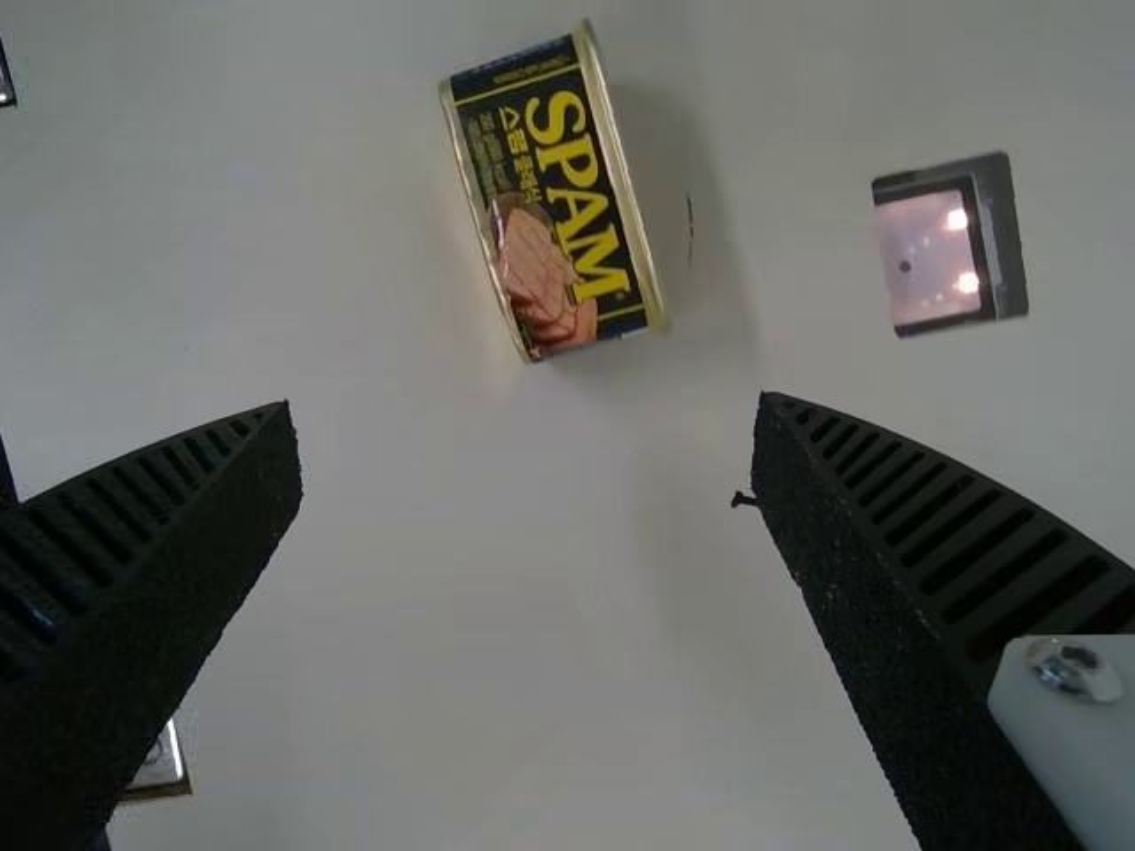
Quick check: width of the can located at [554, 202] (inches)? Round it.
2 in

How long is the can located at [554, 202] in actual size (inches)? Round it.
4 in

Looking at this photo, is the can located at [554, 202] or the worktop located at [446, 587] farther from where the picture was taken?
the worktop

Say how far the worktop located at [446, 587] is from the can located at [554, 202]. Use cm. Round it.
16 cm

